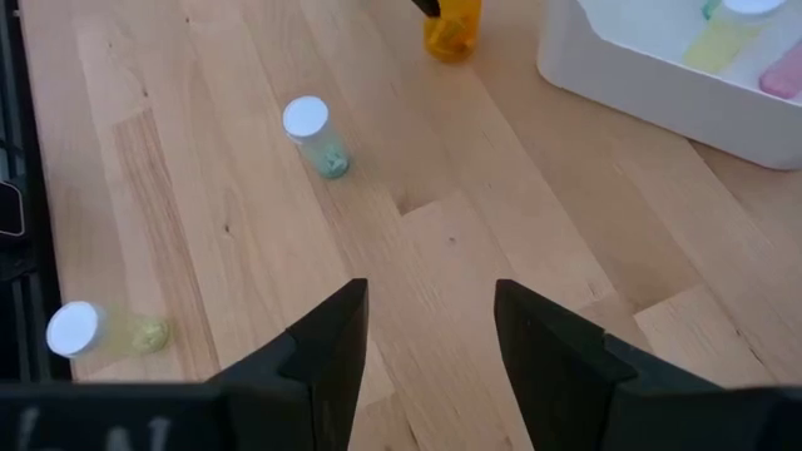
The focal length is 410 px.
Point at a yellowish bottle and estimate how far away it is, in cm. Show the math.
Position in the image: (453, 25)
Edge pixels: (424, 31), (478, 31)
Size in the image = 478 - 424 = 54 px
Actual size ~ 3.7 cm
Depth = focal length * actual size / size in the image = 410 * 3.7 / 54 = 28.1 cm
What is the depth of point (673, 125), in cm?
25.9
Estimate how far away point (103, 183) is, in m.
0.304
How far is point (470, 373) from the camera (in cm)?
23.3
